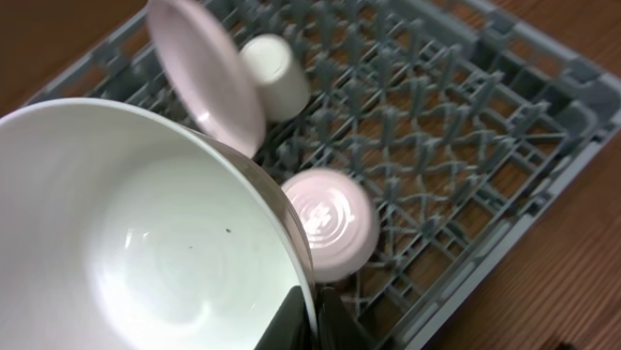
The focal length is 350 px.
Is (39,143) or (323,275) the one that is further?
(323,275)

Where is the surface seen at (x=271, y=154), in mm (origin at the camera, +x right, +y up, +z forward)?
(-49, 27, 448)

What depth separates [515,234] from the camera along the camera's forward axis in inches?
11.83

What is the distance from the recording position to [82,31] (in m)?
0.55

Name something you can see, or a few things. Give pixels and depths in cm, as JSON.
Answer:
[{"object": "cup", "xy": [275, 75], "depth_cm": 36.8}, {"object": "upturned small bowl", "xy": [331, 223], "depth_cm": 33.0}]

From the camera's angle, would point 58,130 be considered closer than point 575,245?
Yes

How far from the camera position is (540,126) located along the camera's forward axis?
415 mm

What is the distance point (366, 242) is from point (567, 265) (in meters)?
0.23

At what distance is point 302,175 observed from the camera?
35.1cm

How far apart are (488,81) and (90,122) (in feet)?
1.39

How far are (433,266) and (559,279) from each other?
13.2 cm

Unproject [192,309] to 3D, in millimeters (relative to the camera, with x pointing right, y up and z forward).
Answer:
(-47, -53, 137)

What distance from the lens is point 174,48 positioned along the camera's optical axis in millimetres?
397

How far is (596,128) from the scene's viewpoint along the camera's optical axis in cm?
35.4

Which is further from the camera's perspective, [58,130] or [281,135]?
[281,135]

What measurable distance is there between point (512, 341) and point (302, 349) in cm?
38.2

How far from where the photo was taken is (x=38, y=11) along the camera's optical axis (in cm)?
49.4

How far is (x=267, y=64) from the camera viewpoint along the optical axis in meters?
0.37
